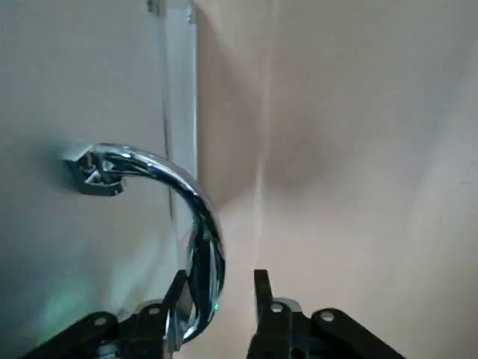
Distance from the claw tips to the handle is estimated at 8.6 cm.
